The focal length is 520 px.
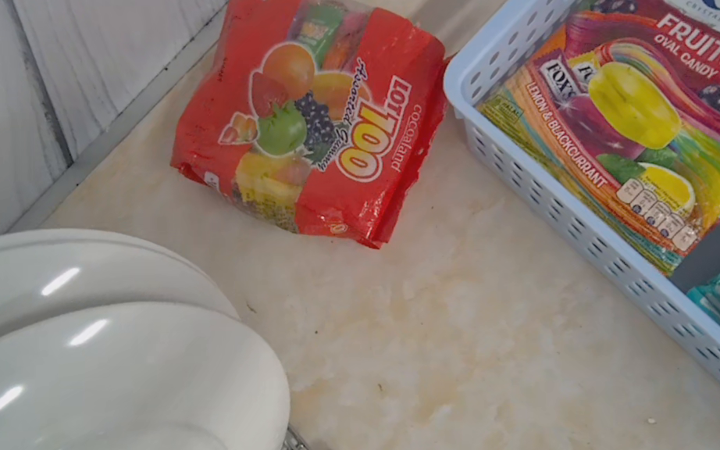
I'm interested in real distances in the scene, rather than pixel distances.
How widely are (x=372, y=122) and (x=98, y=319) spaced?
19.5 centimetres

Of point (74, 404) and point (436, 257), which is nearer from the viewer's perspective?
point (74, 404)

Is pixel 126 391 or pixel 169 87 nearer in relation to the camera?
pixel 126 391

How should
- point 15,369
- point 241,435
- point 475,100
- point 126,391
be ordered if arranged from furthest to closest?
point 475,100
point 241,435
point 126,391
point 15,369

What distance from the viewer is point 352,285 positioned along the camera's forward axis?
35.8 cm

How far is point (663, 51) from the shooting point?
29.6 cm

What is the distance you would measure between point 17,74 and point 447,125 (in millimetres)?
308

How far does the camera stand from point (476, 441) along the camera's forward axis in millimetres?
323

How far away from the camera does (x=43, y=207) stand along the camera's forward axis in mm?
426

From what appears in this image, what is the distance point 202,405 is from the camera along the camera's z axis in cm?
22.8

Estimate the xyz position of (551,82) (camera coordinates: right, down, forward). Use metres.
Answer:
(0.108, -0.076, 0.306)

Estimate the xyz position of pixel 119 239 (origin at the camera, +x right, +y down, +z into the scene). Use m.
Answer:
(-0.107, 0.007, 0.226)

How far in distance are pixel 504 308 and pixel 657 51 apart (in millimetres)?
160

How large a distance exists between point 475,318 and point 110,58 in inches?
13.01

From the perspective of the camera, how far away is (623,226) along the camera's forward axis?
0.931ft

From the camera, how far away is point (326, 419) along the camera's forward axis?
342 mm

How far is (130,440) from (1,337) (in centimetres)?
6.4

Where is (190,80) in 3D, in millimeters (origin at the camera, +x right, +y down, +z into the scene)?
(-138, -109, 418)

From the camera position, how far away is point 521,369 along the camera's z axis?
327 mm

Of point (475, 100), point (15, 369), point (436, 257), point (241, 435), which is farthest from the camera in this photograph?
point (436, 257)

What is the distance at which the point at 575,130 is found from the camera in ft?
0.97

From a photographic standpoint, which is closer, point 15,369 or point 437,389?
point 15,369

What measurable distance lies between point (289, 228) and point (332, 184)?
0.04 m
